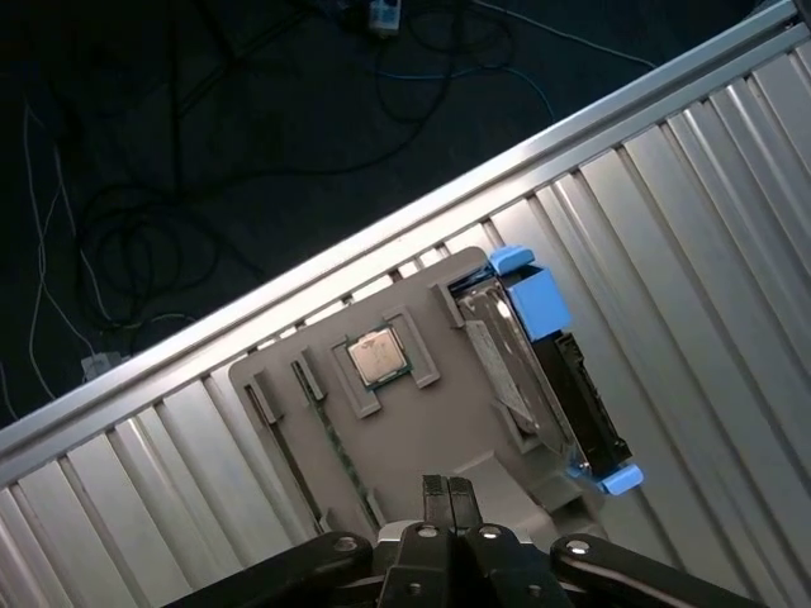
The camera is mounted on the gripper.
> Suppose the image is rotated so its left edge becomes the top edge. Would the processor be above or below the disk?
above
> To push the processor toward the disk, which side of the processor does my hand go on, right or left, from the camera's view?
left
